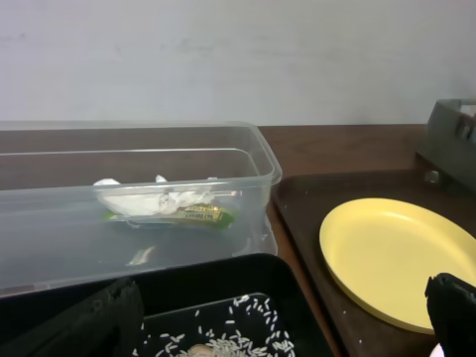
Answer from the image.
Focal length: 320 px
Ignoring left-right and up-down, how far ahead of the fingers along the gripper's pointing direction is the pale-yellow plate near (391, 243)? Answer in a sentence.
Depth-wise, along the approach, the pale-yellow plate near (391, 243) lies in front of the fingers by 9.0 in.
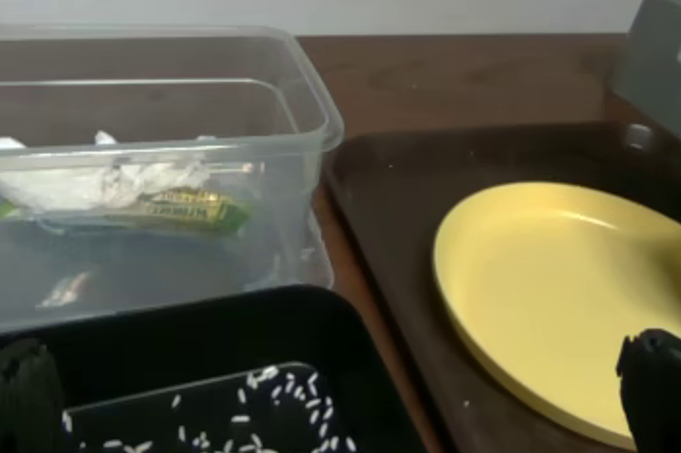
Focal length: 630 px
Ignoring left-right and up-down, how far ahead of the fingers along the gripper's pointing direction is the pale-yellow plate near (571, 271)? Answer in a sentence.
Depth-wise, along the approach, the pale-yellow plate near (571, 271) lies in front of the fingers by 8.9 in.
